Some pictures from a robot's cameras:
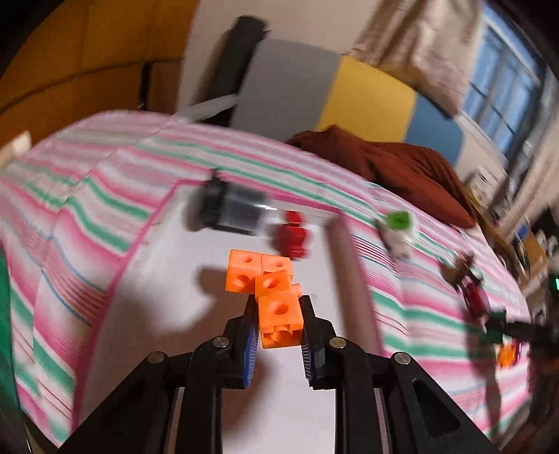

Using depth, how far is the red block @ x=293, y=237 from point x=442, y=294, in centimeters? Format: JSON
{"value_cm": 23.9}

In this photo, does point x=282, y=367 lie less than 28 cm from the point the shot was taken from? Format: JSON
{"value": true}

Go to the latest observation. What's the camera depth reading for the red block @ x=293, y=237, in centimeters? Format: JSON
{"value_cm": 18.7}

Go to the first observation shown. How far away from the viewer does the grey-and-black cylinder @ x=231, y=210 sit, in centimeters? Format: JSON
{"value_cm": 18.1}

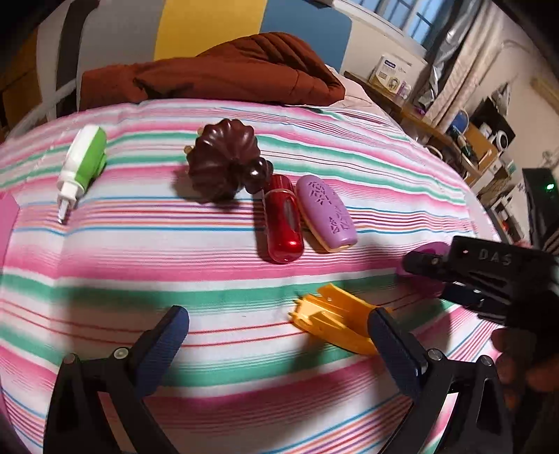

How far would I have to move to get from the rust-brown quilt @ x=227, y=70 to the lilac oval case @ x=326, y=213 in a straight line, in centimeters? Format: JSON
{"value_cm": 28.3}

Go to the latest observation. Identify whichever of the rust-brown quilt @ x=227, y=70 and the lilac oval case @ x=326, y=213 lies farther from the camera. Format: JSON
{"value": "rust-brown quilt"}

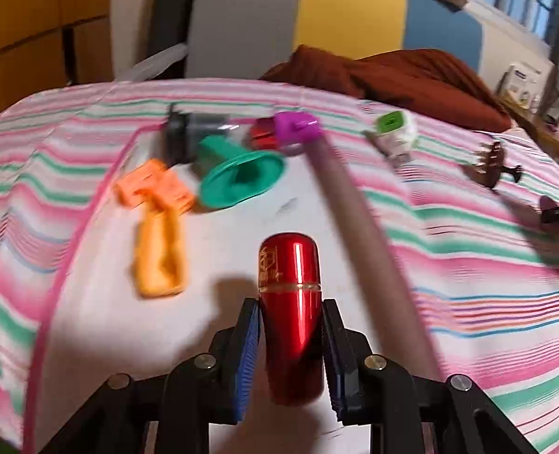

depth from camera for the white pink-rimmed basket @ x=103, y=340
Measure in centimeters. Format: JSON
{"value_cm": 12.7}

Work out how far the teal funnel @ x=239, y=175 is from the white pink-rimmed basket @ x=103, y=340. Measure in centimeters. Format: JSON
{"value_cm": 14.5}

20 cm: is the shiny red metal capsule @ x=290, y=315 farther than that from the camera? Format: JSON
{"value": false}

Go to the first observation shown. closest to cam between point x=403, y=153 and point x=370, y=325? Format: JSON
{"value": "point x=370, y=325"}

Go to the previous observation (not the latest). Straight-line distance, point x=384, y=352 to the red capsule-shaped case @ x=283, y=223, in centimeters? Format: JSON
{"value_cm": 10.1}

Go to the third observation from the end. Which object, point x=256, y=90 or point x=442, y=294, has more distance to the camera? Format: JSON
{"value": "point x=256, y=90"}

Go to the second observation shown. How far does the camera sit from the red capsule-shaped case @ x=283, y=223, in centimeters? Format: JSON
{"value_cm": 14.4}

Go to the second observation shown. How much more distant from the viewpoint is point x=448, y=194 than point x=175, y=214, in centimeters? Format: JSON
{"value_cm": 19.1}

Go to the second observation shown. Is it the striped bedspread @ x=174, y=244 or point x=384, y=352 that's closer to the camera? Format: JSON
{"value": "point x=384, y=352"}

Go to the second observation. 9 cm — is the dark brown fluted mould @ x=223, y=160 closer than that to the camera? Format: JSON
{"value": false}

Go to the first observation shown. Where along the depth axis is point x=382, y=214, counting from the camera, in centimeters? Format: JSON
{"value_cm": 33.1}

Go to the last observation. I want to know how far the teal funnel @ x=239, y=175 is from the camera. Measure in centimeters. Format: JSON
{"value_cm": 20.9}

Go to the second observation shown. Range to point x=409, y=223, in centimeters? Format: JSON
{"value_cm": 22.8}

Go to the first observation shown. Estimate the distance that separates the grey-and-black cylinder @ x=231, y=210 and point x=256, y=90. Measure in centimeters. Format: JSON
{"value_cm": 84.9}

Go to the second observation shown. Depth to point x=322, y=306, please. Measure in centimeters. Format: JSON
{"value_cm": 13.4}

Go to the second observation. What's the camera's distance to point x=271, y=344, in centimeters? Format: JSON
{"value_cm": 11.8}

